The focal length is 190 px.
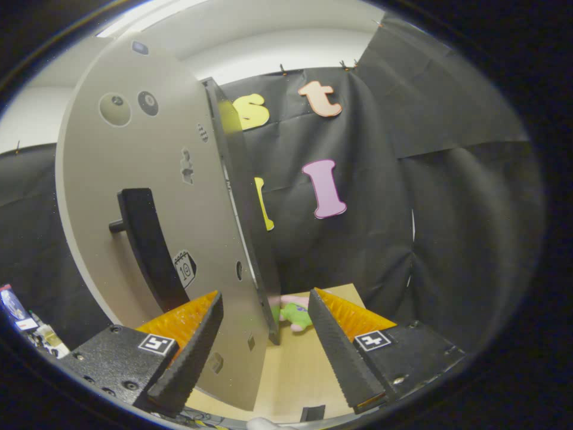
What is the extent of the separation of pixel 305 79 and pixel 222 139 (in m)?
0.801

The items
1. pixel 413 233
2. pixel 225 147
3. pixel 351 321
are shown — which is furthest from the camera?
pixel 413 233

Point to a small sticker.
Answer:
(185, 268)

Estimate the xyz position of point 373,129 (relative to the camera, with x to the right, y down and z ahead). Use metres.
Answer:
(0.437, -0.463, 0.772)

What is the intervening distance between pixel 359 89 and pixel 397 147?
0.405 m

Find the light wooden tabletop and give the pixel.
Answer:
[287, 364]

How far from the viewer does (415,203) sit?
0.728 meters

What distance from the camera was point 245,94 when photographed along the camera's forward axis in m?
0.839

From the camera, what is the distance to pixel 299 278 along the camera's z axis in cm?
93.8

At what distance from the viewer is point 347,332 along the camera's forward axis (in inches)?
3.46

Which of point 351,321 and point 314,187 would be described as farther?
point 314,187

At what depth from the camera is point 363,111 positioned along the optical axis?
76.4 cm

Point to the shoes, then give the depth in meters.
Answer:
[295,310], 0.606 meters

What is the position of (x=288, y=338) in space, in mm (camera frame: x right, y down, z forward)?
(29, 511, 557)

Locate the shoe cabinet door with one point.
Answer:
(150, 239)

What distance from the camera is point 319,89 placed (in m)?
0.777

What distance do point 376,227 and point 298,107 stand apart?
2.490ft

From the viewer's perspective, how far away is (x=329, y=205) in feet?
2.830

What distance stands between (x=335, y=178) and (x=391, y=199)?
295 millimetres

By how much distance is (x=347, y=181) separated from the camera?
2.739 ft

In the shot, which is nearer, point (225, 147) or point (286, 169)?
point (225, 147)
